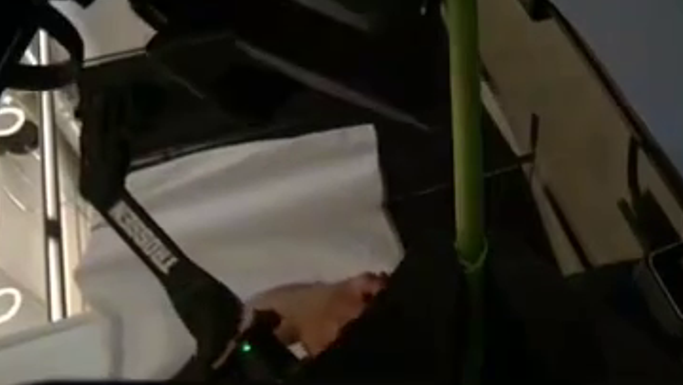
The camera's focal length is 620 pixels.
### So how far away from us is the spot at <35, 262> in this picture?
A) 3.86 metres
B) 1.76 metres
A)

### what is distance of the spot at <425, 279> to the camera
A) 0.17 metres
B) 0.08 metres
B)

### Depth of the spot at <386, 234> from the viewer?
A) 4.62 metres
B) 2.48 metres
B)

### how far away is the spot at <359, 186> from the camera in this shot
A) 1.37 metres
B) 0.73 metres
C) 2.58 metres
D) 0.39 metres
C)

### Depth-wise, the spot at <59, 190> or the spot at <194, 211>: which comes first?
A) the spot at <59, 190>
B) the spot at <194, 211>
B)

